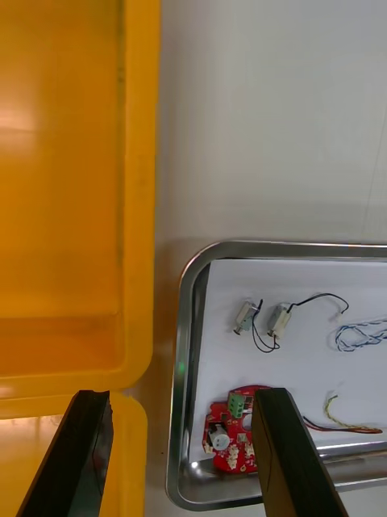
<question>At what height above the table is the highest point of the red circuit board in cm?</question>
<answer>1.9 cm.</answer>
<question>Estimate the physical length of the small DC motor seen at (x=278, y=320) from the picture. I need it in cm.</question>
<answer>3.0 cm.</answer>
